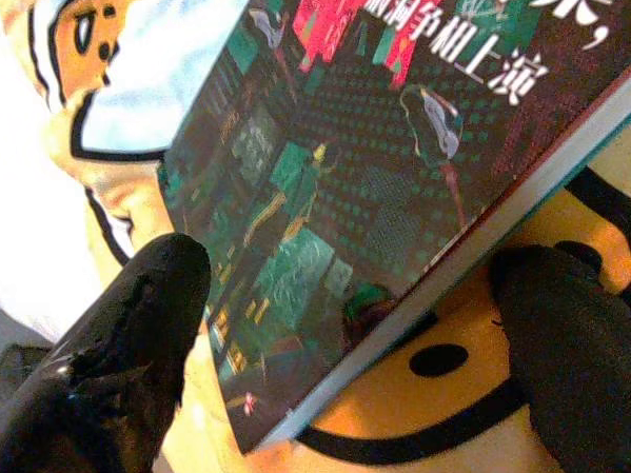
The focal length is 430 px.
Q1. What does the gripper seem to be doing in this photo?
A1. It seems to be getting ready to grasp or pick up a book, with one finger on either side of it.

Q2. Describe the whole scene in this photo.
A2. A dark book with green and red artwork and white Chinese characters on its cover lies at an angle between two black gripper fingers. Beneath it is a yellow-orange fabric or surface printed with cartoon faces outlined in black. A bright white area is visible at the left.

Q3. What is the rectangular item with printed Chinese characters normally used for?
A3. It is a book, normally used for reading.

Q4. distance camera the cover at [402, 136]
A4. 9.6 centimeters

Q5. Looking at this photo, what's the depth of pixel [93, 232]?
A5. 23.6 centimeters

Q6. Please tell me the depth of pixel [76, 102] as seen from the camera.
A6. 21.5 centimeters

